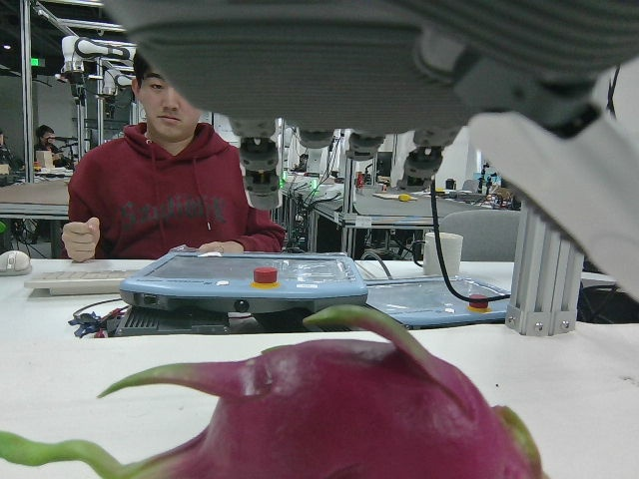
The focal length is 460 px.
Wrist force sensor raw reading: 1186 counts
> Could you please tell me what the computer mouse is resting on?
The white table
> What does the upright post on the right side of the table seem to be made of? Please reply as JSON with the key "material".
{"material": "metal"}
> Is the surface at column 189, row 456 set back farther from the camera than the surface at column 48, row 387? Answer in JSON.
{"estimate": false}
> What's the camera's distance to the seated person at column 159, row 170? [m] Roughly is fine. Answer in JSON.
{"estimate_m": 1.13}
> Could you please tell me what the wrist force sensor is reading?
The wrist force sensor is reading 1186 counts.
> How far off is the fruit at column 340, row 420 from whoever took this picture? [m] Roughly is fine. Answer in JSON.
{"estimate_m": 0.16}
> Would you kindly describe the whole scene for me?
This looks like a robotics lab or workshop, with robot arms, metal frames and cluttered benches in the background. A person in a dark red hoodie sits behind a white table that holds blue-framed panels with red buttons, a keyboard and a mug. A pink-red fruit with green-tipped scales is in the foreground, and part of a gripper hangs into view from above.
